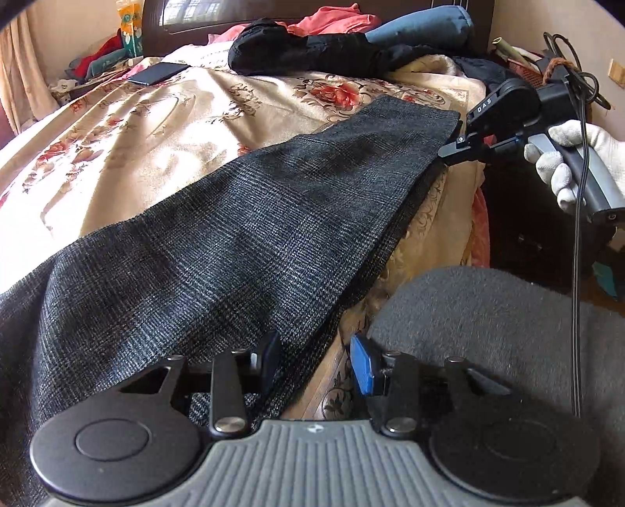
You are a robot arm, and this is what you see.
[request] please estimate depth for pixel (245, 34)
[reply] ~47.2 cm
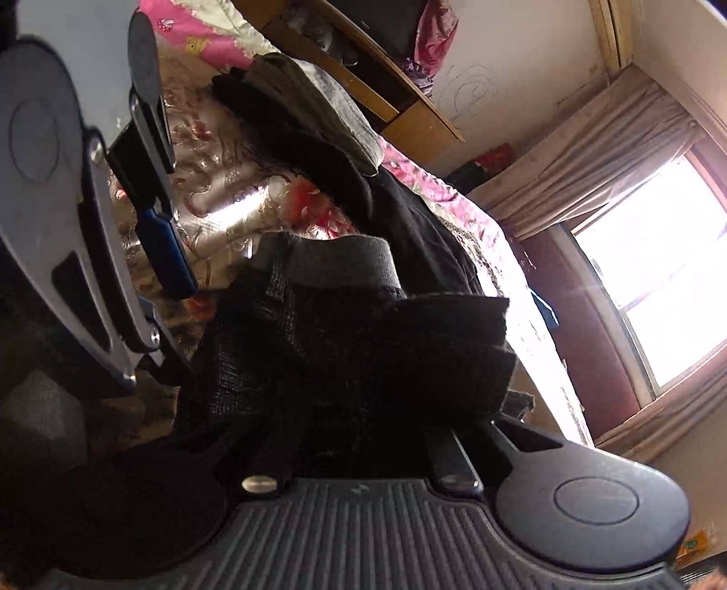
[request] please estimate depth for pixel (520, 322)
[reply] ~72.3 cm
